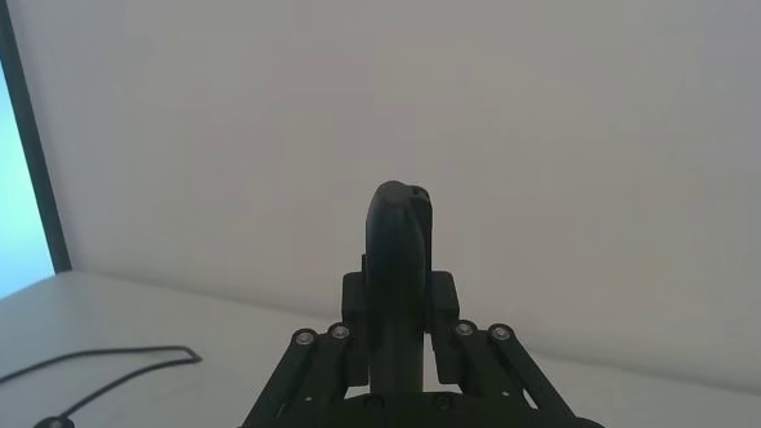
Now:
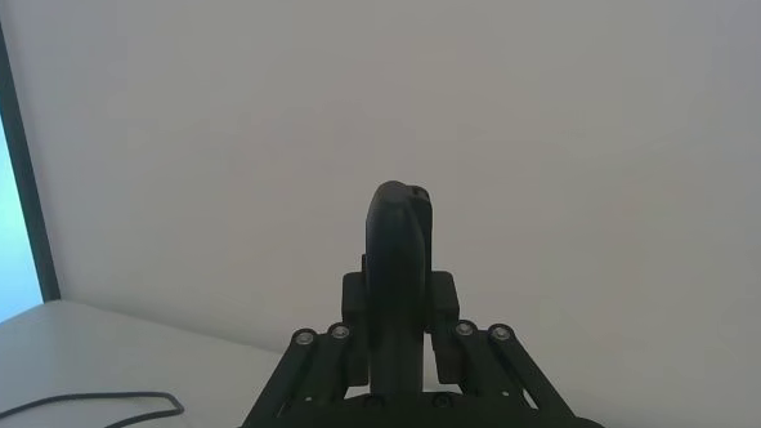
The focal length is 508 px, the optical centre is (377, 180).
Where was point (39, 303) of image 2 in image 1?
[50, 274]
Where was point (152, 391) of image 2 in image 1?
[168, 345]
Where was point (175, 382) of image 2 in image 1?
[187, 337]
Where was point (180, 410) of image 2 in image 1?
[197, 359]
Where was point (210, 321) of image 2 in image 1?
[216, 284]
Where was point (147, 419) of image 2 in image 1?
[163, 369]
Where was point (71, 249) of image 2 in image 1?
[76, 221]
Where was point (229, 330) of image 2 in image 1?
[235, 291]
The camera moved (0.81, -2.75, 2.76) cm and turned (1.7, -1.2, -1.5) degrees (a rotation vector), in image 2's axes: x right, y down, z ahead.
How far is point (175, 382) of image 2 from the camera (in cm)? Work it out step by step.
In image 1: (187, 337)
Lens distortion: small
Corrected for the turn = (187, 337) rotated by (-1.7, 1.2, 1.5) degrees = (193, 347)
Shift in y = 347 − 382 = -35 px
Pixels from centre = 347 − 180 = 167 px
Depth = (focal length × move down − pixels from centre × move ahead) ÷ shift = (508 × (-2.75) − 167 × 2.76) ÷ (-35) = (-1397 − 460.92) ÷ (-35) = -1857.92 ÷ (-35) = 53.1 cm
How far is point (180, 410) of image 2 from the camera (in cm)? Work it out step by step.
In image 1: (197, 359)
Lens distortion: small
Corrected for the turn = (197, 359) rotated by (-1.7, 1.2, 1.5) degrees = (202, 370)
Shift in y = 370 − 410 = -40 px
Pixels from centre = 370 − 180 = 190 px
Depth = (focal length × move down − pixels from centre × move ahead) ÷ shift = (508 × (-2.75) − 190 × 2.76) ÷ (-40) = (-1397 − 524.4) ÷ (-40) = -1921.4 ÷ (-40) = 48.0 cm
